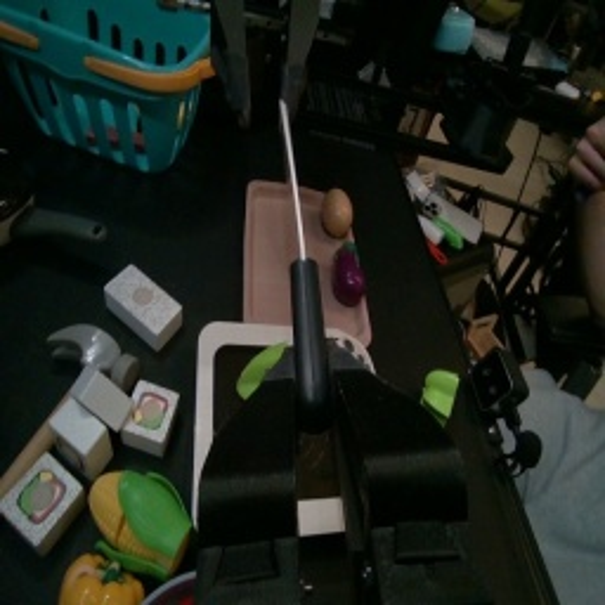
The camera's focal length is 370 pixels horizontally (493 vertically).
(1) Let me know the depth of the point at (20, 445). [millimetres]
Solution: Around 278 mm.
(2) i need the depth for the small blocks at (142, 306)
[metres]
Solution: 0.340 m or so.
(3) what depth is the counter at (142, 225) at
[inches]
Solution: 16.4 in or so.
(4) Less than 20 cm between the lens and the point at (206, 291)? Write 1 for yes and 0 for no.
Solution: 0
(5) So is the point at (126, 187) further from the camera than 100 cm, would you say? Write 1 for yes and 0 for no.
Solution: 0
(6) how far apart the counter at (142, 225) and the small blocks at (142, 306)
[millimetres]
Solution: Roughly 109 mm.
